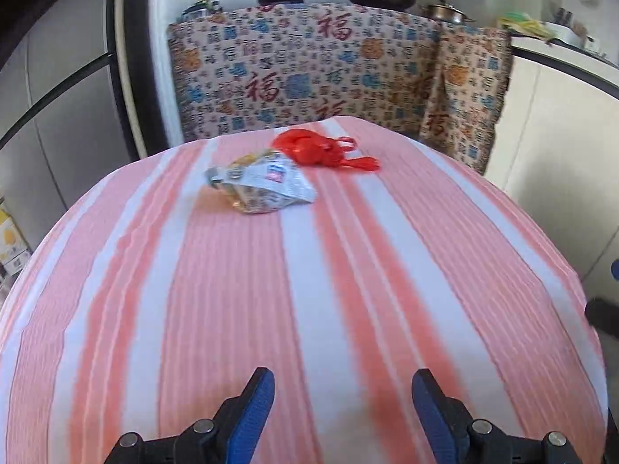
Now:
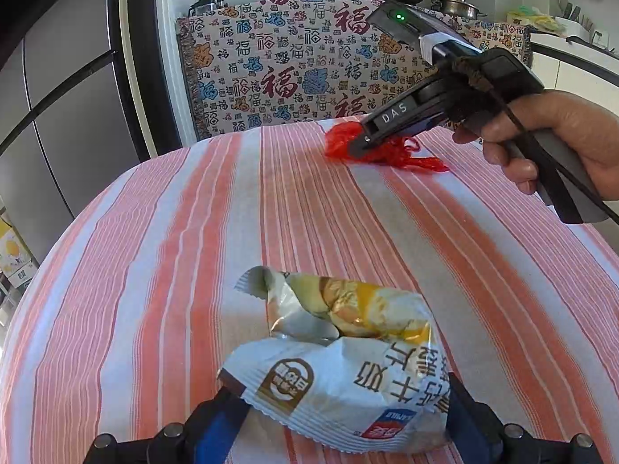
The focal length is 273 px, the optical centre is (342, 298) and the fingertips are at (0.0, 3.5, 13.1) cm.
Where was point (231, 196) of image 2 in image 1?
[179, 200]
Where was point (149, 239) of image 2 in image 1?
[114, 235]
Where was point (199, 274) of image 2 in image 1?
[139, 264]
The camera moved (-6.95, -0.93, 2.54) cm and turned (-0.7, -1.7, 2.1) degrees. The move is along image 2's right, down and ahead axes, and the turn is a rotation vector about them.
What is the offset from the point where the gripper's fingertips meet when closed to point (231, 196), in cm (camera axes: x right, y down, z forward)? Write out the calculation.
Same point in image 1: (179, 200)
Lens distortion: too large to triangulate
Estimated depth ~ 20.5 cm
Right of the camera ~ -9.4 cm
Down from the camera ~ -8.6 cm
From the fingertips = (right, down, depth) - fingertips = (-9.4, -8.6, 20.5) - (0.0, 3.5, 13.1) = (-9.4, -12.1, 7.4) cm
Between the fingers? no
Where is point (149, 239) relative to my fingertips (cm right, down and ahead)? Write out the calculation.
Same point in image 1: (114, 235)
Lens distortion: too large to triangulate
Estimated depth ~ 17.6 cm
Right of the camera ~ -15.6 cm
Down from the camera ~ -4.8 cm
From the fingertips = (right, down, depth) - fingertips = (-15.6, -4.8, 17.6) - (0.0, 3.5, 13.1) = (-15.6, -8.3, 4.5) cm
Between the fingers? no
